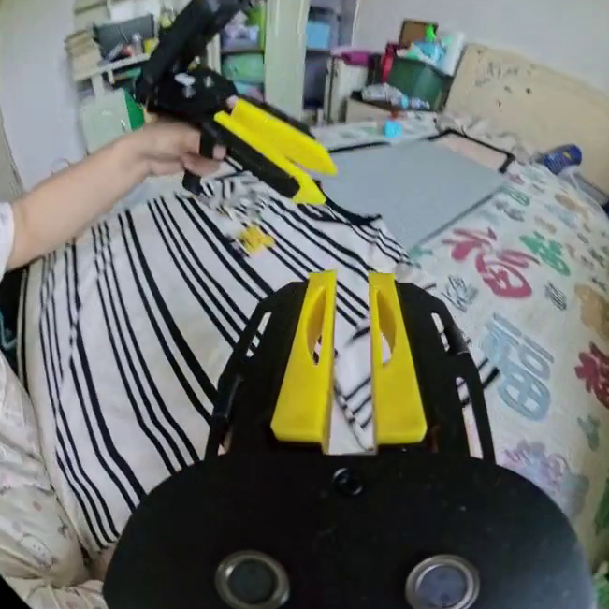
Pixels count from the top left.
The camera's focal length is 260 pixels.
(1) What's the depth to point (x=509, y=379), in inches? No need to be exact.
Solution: about 11 inches
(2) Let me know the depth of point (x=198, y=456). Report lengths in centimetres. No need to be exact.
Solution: about 25 centimetres
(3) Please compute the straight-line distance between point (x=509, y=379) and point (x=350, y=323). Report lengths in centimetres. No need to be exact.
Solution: about 25 centimetres
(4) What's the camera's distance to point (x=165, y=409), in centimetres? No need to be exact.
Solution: about 28 centimetres
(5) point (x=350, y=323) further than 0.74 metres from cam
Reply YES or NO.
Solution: NO
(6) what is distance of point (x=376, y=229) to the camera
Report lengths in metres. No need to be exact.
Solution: about 0.47 metres
